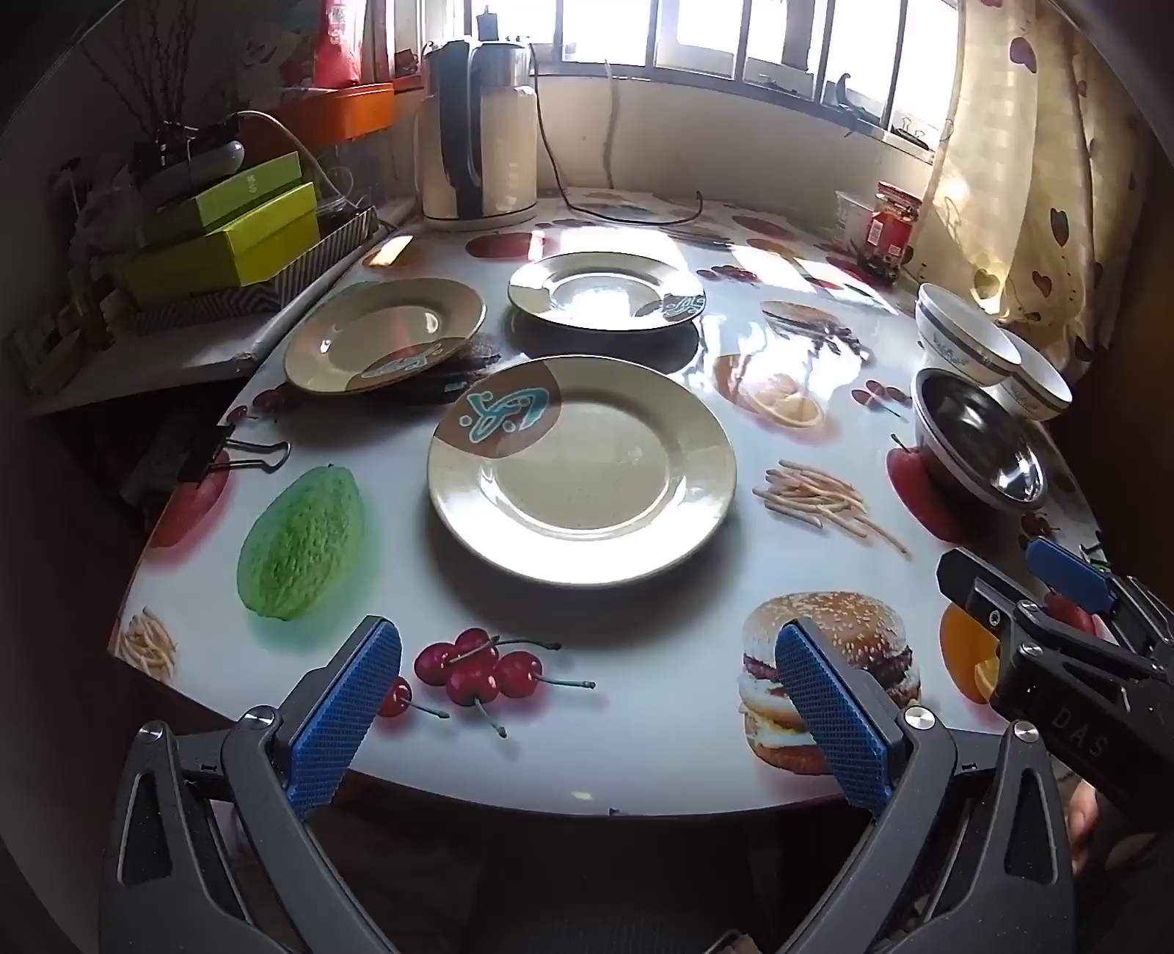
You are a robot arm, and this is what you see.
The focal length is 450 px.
- Planning a pinch grasp on the beige plate located at <572, 472>: how wide is it?
- Roughly 143 mm.
- camera to the smaller plate located at <577, 289> distance pls
- Roughly 330 mm.
- The electric kettle located at <478, 111> is how far from the steel bowl located at <952, 428>?
- Roughly 517 mm.
- Which is further into the scene, the beige plate located at <572, 472> or the electric kettle?
- The electric kettle.
